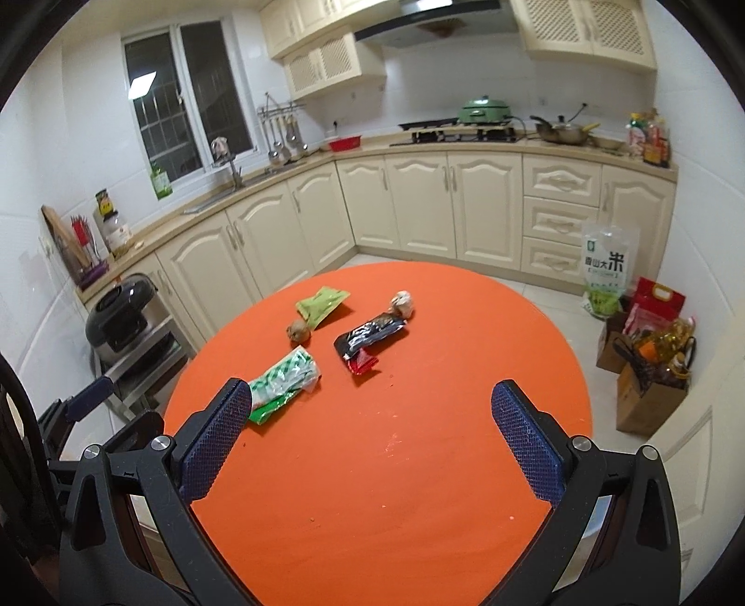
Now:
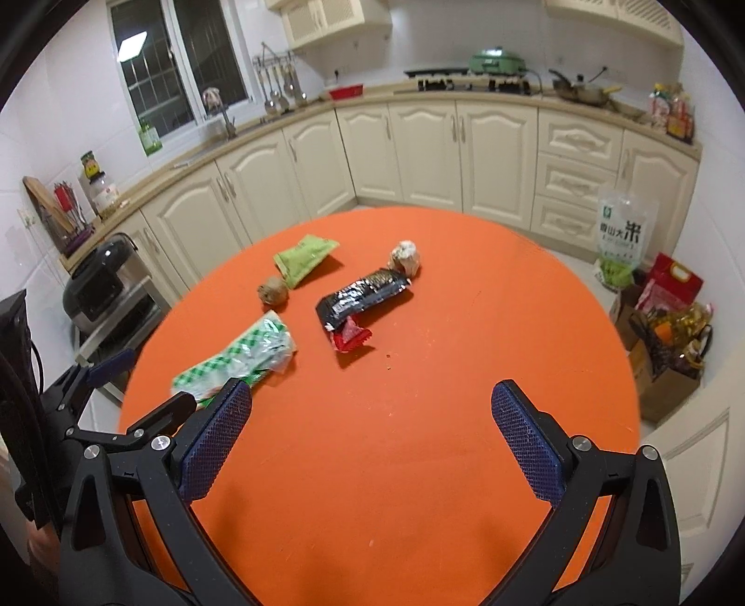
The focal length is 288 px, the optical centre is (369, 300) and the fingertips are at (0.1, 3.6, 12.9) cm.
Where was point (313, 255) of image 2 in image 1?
[329, 303]
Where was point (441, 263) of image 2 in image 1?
[431, 307]
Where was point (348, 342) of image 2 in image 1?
[361, 367]
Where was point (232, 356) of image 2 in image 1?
[269, 380]
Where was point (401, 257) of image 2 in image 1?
[399, 303]
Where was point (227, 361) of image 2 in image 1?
[266, 384]
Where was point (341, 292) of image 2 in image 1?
[354, 331]
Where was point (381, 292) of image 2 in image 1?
[384, 330]
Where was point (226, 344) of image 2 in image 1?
[263, 371]
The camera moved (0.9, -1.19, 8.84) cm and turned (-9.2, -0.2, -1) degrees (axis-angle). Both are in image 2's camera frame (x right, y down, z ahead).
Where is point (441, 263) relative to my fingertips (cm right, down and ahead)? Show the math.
In image 1: (431, 307)
Lens distortion: small
Corrected for the turn = (431, 307) rotated by (9.2, 0.2, 1) degrees = (433, 262)
Shift in x = 433 - 441 = -8 px, too small to triangulate
Depth by eye ≈ 31.7 cm
Right of the camera ≈ 8.2 cm
Down from the camera ≈ -4.2 cm
Offset = (right, down, depth) - fingertips = (8.2, -4.2, 31.7) - (0.1, 3.6, 12.9) = (8.1, -7.8, 18.8) cm
Between the fingers? no
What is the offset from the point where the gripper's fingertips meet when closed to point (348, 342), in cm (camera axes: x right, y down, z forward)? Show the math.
In image 1: (361, 367)
Lens distortion: too large to triangulate
Depth by eye ≈ 24.3 cm
Right of the camera = (x - centre x) × depth / focal length = (348 - 369) × 24.3 / 288 = -1.8 cm
Down from the camera = (y - centre y) × depth / focal length = (342 - 300) × 24.3 / 288 = 3.5 cm
Offset = (right, down, depth) - fingertips = (-1.8, 3.5, 24.3) - (0.1, 3.6, 12.9) = (-1.9, -0.1, 11.4) cm
Between the fingers? no
